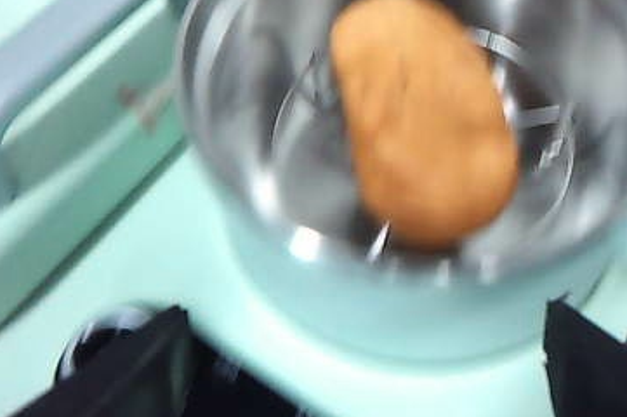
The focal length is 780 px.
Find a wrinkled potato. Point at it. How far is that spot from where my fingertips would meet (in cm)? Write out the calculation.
Where the fingertips would meet: pixel (371, 329), depth ≈ 12.3 cm
Wrinkled potato: pixel (433, 145), depth ≈ 22.7 cm
Ahead = object depth − fingertip depth = 22.7 − 12.3 = 10.4 cm
Right of the fingertips ≈ 1.9 cm
Down from the fingertips ≈ -2.9 cm
Total distance = √(ahead² + right² + down²) = √(10.4² + 1.9² + (-2.9)²) = 11.0 cm
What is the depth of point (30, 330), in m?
0.28
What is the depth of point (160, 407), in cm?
10.6
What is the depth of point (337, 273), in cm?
21.2
